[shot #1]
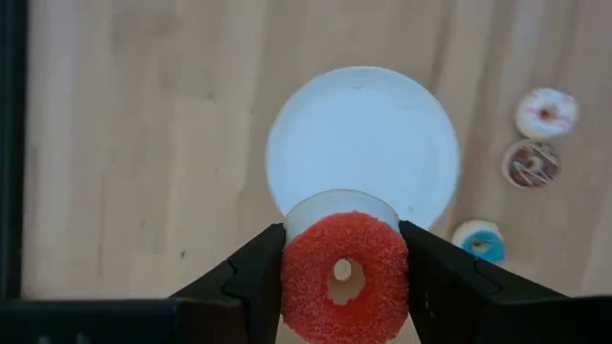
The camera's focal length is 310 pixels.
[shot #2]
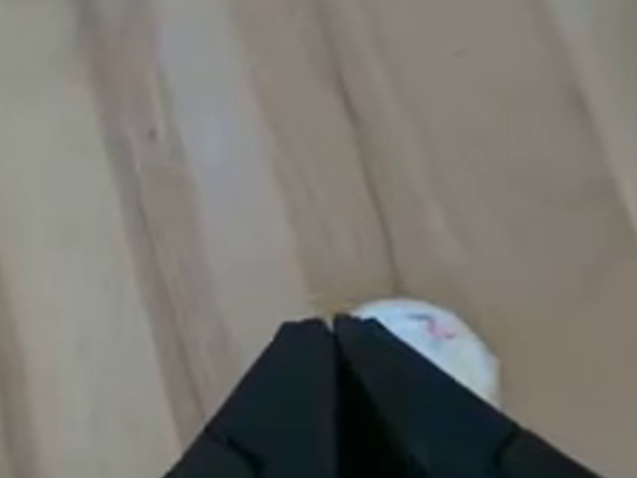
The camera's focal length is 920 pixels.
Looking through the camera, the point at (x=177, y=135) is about 27 centimeters away.
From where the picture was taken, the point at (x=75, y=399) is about 26 centimeters away.
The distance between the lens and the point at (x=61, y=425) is 26 centimeters.
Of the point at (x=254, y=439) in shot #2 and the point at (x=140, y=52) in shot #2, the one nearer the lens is the point at (x=254, y=439) in shot #2.
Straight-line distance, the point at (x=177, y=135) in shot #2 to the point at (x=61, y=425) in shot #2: 9 centimeters.
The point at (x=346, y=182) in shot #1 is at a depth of 33 centimeters.
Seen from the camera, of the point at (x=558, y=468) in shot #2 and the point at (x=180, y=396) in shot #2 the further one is the point at (x=180, y=396) in shot #2.
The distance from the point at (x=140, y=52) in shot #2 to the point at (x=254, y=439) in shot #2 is 22 centimeters.
